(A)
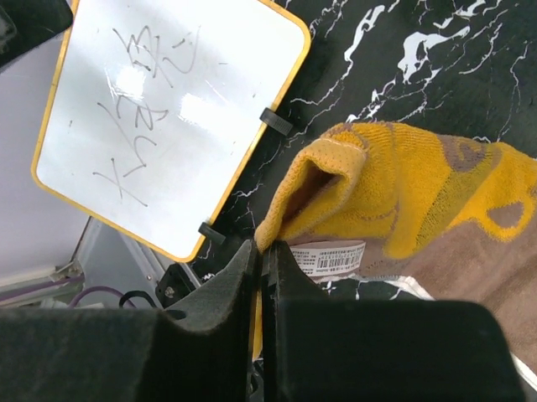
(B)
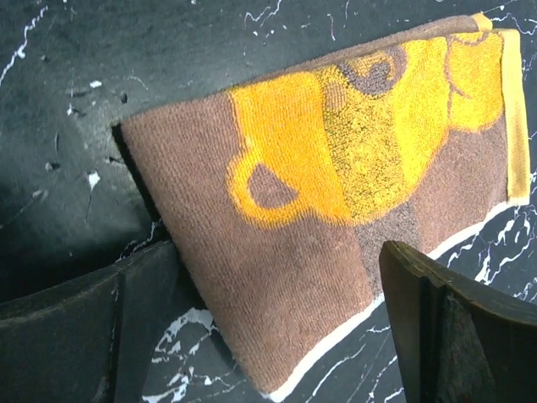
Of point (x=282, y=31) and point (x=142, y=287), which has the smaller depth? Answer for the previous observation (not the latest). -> point (x=282, y=31)
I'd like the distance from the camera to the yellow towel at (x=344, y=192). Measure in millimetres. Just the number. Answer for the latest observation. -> 180
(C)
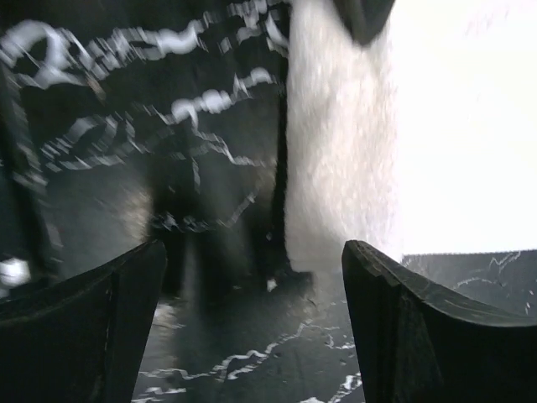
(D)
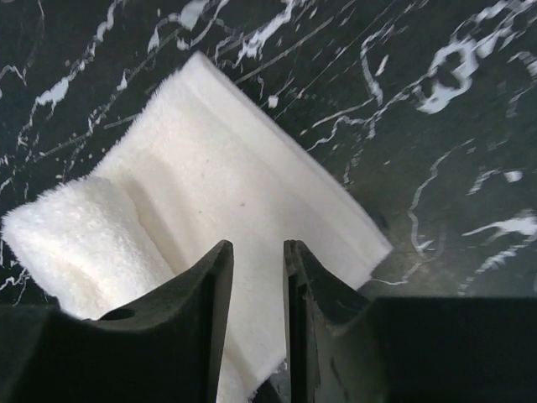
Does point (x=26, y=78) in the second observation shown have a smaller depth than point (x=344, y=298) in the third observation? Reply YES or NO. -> YES.
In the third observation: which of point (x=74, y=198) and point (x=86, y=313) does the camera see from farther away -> point (x=74, y=198)
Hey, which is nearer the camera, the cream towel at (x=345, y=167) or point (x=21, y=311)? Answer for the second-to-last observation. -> point (x=21, y=311)
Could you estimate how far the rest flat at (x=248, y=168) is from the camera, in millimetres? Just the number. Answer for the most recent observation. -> 210
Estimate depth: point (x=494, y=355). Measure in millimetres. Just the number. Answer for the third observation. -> 52
